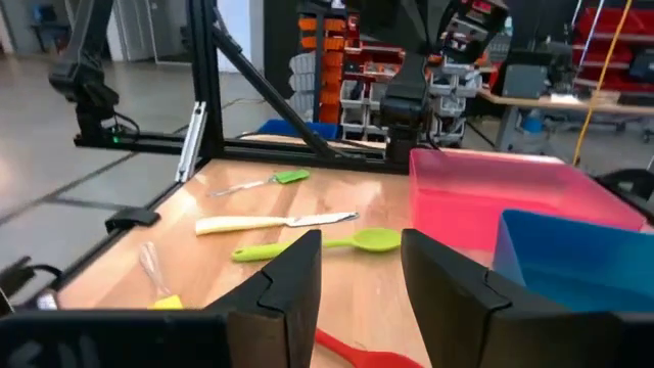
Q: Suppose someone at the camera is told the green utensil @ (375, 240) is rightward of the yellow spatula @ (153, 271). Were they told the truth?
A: yes
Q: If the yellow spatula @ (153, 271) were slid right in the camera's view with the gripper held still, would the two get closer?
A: yes
